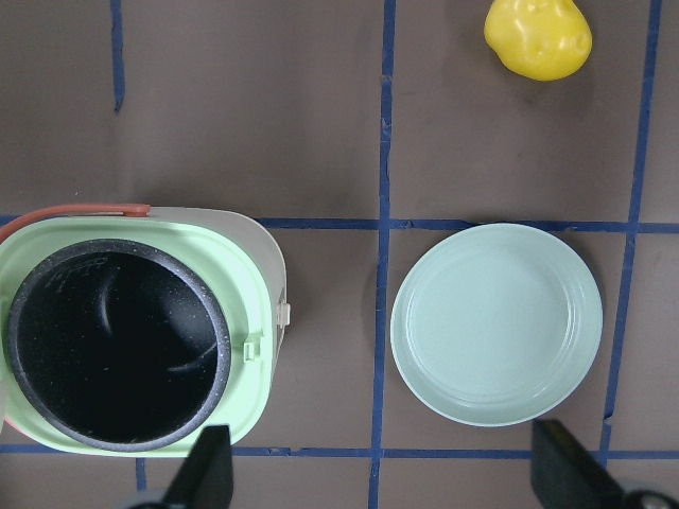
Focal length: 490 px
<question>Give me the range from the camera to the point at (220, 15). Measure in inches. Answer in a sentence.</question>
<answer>The camera is separated from the point at (220, 15) by 17.2 inches.</answer>
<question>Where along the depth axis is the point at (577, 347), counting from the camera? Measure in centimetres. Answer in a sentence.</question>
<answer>Measured from the camera, the point at (577, 347) is 47.9 centimetres away.</answer>
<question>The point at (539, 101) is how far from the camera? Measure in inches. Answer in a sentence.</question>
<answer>The z-distance from the camera to the point at (539, 101) is 17.7 inches.</answer>
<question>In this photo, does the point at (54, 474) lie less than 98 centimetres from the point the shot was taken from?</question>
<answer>yes</answer>
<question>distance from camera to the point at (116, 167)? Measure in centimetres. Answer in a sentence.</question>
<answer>The point at (116, 167) lies at roughly 45.9 centimetres from the camera.</answer>
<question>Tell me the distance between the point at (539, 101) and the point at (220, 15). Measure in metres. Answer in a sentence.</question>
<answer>The vector from the point at (539, 101) to the point at (220, 15) has a length of 0.299 metres.</answer>
